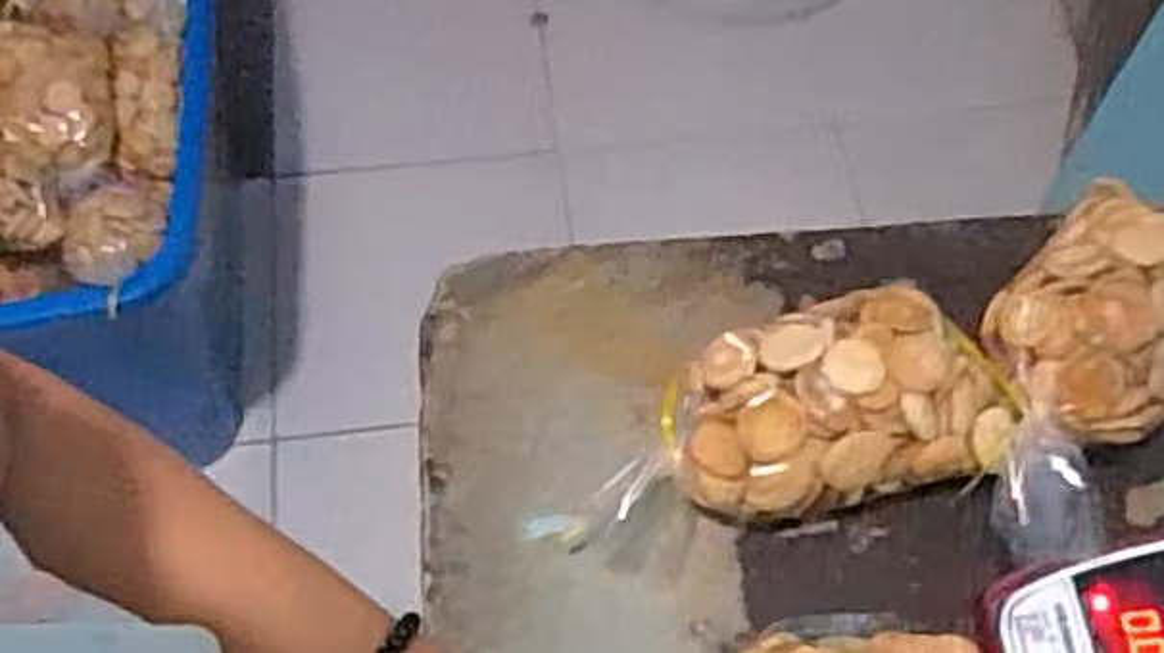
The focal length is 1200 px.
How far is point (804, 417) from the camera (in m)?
0.575
